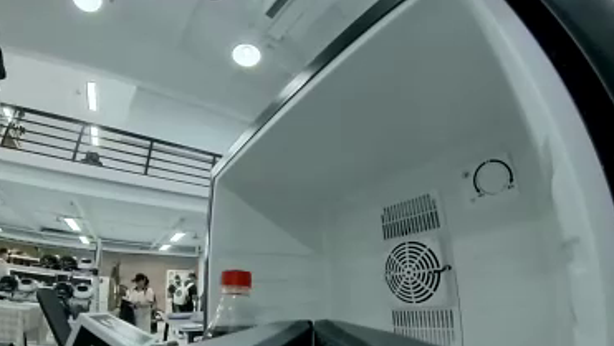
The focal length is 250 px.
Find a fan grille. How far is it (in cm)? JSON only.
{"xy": [416, 272], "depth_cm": 30.8}
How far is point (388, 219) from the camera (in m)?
0.36
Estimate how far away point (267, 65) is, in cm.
409.1
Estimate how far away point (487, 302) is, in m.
0.24
